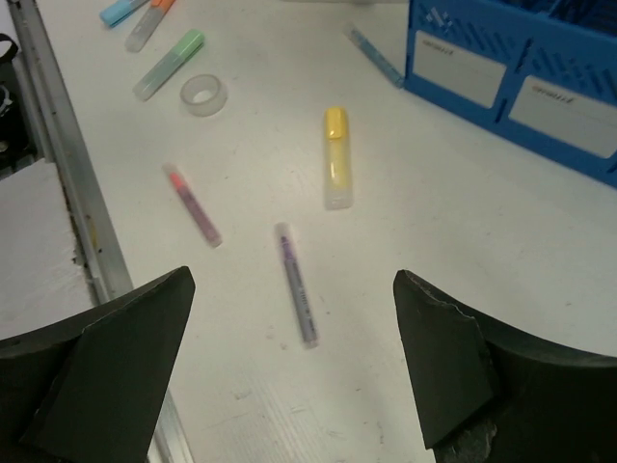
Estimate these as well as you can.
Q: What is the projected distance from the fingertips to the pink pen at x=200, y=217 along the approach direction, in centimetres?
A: 17.9 centimetres.
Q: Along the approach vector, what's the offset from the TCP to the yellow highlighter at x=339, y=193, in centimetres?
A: 18.0 centimetres.
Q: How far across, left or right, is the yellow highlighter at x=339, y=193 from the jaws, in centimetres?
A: Right by 3.5 centimetres.
